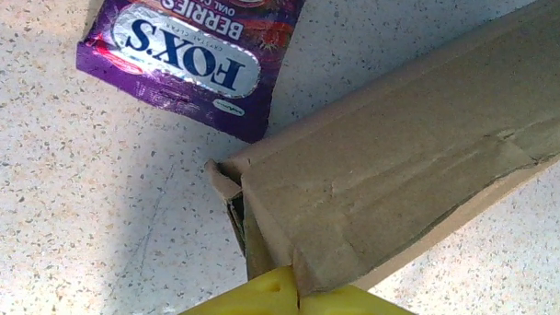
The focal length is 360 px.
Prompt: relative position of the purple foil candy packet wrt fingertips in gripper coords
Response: left: 6.7 centimetres, up: 4.1 centimetres, forward: 17.7 centimetres

